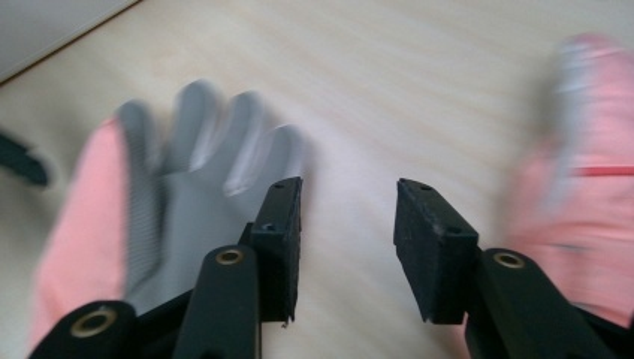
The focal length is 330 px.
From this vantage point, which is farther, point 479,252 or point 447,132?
point 447,132

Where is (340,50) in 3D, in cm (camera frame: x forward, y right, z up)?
(23.8, 1.7, 9.5)

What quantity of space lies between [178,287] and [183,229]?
31 mm

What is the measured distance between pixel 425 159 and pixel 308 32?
13.9 centimetres

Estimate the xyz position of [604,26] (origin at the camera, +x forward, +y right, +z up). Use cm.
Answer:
(22.1, 19.7, 10.5)

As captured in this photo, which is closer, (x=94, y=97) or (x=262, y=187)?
(x=262, y=187)

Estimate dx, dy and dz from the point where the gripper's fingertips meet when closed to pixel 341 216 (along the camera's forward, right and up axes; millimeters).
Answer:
(66, 5, -14)

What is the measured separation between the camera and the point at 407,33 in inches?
9.41

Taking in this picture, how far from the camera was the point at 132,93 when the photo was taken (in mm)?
242

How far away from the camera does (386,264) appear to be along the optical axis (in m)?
0.164

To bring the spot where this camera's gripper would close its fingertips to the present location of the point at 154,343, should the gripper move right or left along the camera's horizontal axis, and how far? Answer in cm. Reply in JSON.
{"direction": "left", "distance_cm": 3.9}

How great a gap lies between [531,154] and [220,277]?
0.615 ft

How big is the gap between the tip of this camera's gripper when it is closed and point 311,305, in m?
0.072

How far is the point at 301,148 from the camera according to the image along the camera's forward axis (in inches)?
7.93

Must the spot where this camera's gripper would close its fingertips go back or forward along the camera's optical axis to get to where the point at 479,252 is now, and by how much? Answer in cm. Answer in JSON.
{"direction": "back", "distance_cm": 4.3}

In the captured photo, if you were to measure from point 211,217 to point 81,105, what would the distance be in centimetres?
15.4

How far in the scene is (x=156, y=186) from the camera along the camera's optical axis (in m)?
0.190

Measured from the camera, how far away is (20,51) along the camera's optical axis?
257mm

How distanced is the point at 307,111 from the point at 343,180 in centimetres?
5.7

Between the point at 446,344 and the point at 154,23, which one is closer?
the point at 446,344

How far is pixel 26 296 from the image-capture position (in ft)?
0.578

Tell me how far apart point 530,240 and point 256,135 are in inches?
6.28

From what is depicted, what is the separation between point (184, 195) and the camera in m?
0.188

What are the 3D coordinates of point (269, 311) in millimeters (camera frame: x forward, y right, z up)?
(74, -11, -30)

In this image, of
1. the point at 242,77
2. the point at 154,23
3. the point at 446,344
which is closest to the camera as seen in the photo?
the point at 446,344

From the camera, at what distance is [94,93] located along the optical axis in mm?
248

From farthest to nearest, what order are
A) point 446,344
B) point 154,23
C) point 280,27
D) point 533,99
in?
1. point 154,23
2. point 280,27
3. point 533,99
4. point 446,344
